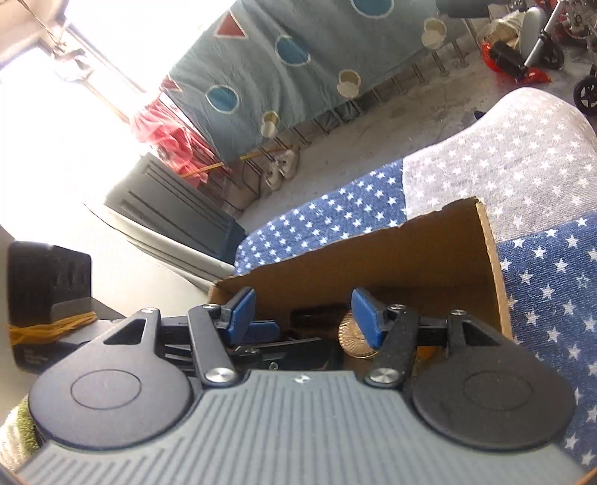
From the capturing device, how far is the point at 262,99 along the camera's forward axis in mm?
1496

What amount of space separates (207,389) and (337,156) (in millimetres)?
1706

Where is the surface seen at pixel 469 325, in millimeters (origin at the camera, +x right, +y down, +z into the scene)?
(55, 29, 78)

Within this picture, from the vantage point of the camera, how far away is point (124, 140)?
1.91m

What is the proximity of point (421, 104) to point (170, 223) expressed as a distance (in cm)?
160.1

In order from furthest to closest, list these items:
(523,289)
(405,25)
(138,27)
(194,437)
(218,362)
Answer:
(138,27)
(405,25)
(523,289)
(218,362)
(194,437)

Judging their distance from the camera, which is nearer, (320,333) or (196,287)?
(320,333)

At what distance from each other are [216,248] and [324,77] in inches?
45.38

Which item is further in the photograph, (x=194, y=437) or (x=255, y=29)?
(x=255, y=29)

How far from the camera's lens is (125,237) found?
3.663ft

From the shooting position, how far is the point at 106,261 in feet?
3.10

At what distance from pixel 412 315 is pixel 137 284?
3.999ft

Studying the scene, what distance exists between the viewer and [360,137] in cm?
163.4

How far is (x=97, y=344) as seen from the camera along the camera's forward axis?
0.06 metres

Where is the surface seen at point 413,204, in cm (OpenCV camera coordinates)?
(15.1, -4.6, 36.8)

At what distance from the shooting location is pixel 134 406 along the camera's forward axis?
44 millimetres

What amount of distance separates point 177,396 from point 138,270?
4.071 feet

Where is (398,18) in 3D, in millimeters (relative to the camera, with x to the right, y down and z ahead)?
(470, -1102, 1019)

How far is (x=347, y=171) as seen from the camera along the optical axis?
148.5 centimetres

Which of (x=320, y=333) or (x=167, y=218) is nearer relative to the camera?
(x=320, y=333)

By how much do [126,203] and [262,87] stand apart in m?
0.97

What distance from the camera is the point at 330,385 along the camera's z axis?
5.7 cm

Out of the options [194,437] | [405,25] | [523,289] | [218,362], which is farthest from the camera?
[405,25]
